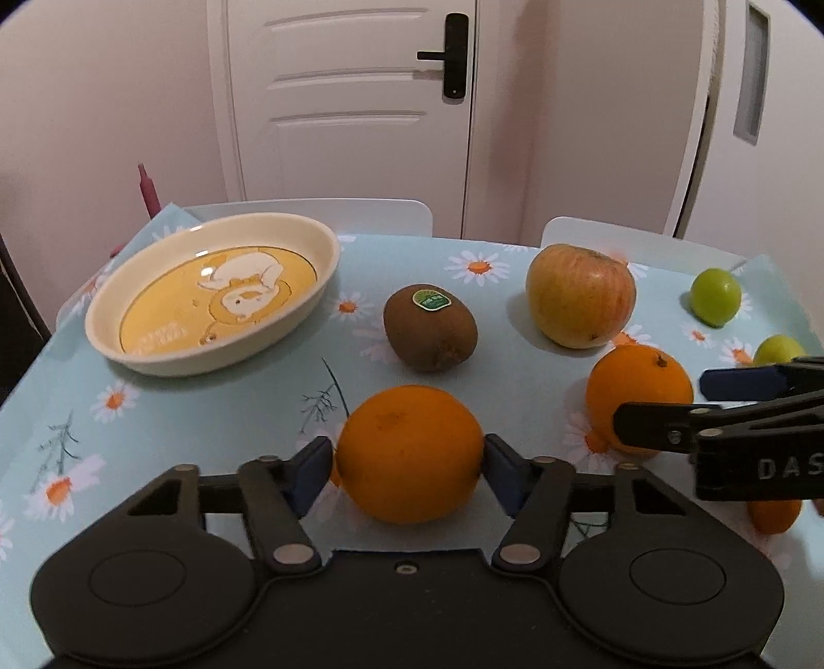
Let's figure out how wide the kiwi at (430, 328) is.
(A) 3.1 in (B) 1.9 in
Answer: (B) 1.9 in
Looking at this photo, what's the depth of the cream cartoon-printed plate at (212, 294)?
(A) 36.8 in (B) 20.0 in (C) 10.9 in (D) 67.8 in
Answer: (C) 10.9 in
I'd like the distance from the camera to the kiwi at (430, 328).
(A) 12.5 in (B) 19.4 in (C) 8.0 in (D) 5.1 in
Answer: (C) 8.0 in
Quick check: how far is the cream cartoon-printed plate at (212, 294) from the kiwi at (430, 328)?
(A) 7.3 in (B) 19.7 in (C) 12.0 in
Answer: (A) 7.3 in
